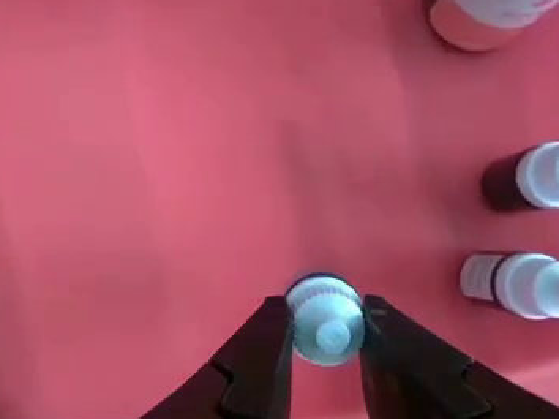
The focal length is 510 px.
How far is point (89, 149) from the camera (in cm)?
16.6
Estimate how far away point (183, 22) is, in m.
0.168
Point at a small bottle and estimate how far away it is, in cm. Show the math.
Pixel: (553, 174)
Edge pixels: (547, 143), (552, 207)
Apparent size = sqrt((552 - 547)^2 + (207 - 143)^2) = 64 px
Real size: about 1.8 cm
Depth = focal length * real size / apparent size = 510 * 1.8 / 64 = 14.3 cm
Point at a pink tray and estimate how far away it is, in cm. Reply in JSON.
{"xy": [157, 125], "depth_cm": 16.7}
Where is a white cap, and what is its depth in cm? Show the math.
Pixel: (326, 305)
Edge pixels: (319, 276), (334, 363)
Apparent size = sqrt((334 - 319)^2 + (363 - 276)^2) = 88 px
Real size: about 1.9 cm
Depth = focal length * real size / apparent size = 510 * 1.9 / 88 = 11.0 cm
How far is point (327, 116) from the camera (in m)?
0.171
